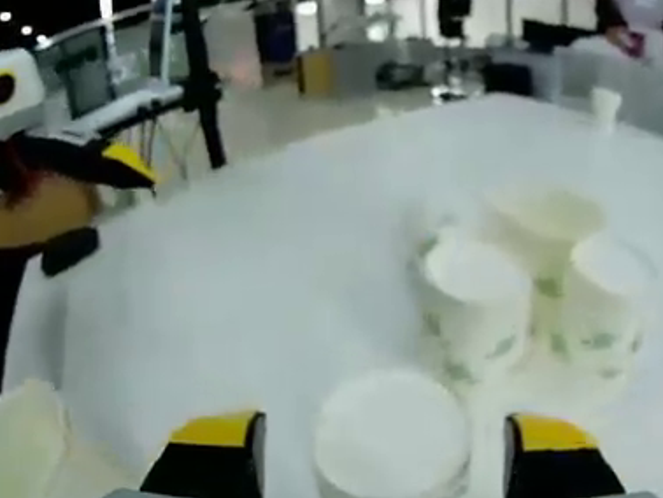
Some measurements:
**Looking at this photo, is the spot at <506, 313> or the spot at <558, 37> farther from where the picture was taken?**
the spot at <558, 37>

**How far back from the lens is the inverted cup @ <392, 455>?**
9.8 cm

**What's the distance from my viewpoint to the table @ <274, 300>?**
29.7 cm

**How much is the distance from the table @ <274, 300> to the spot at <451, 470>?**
22.1 cm

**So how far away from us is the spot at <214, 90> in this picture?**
66.2 cm

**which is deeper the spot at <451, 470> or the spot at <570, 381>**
the spot at <570, 381>

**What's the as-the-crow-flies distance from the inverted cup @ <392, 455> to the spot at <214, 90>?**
72.1 cm

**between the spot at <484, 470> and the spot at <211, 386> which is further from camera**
the spot at <211, 386>

